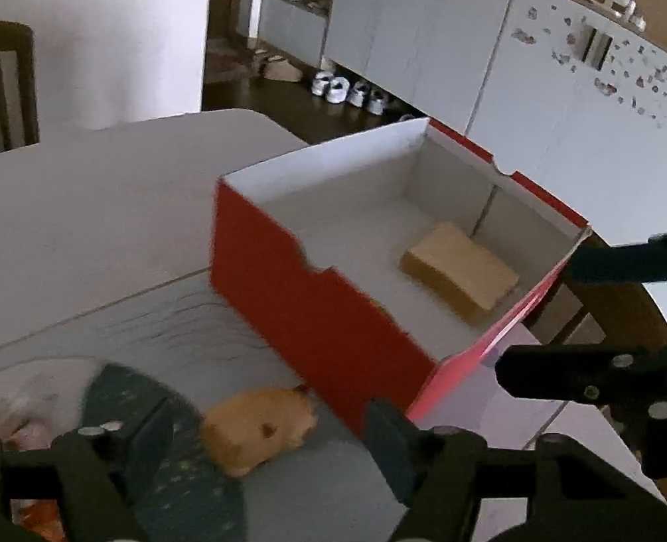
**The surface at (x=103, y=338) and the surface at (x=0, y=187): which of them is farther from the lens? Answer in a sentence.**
Of the surface at (x=103, y=338) and the surface at (x=0, y=187), the more distant from the viewpoint is the surface at (x=0, y=187).

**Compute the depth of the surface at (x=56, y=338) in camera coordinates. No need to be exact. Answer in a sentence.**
The distance from the camera to the surface at (x=56, y=338) is 34 centimeters.

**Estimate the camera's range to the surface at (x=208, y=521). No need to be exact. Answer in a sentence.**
The estimated depth of the surface at (x=208, y=521) from the camera is 27 centimeters.

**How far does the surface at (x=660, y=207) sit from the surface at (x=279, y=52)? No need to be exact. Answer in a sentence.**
In the real scene, the surface at (x=279, y=52) and the surface at (x=660, y=207) are separated by 224 centimeters, point to point.

